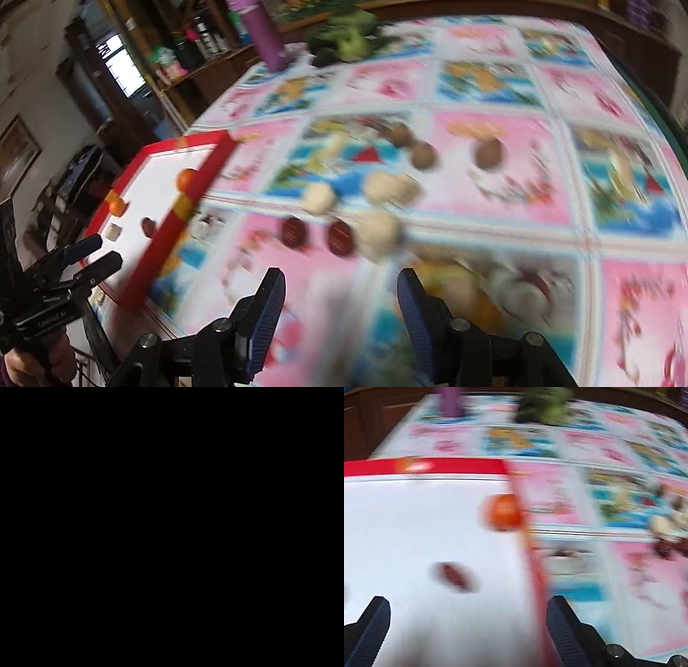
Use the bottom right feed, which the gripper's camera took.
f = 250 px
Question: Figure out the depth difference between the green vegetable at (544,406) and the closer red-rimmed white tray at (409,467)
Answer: 17.2cm

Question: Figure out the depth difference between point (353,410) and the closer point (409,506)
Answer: 81.5cm

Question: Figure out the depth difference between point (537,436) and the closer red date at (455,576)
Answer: 23.4cm

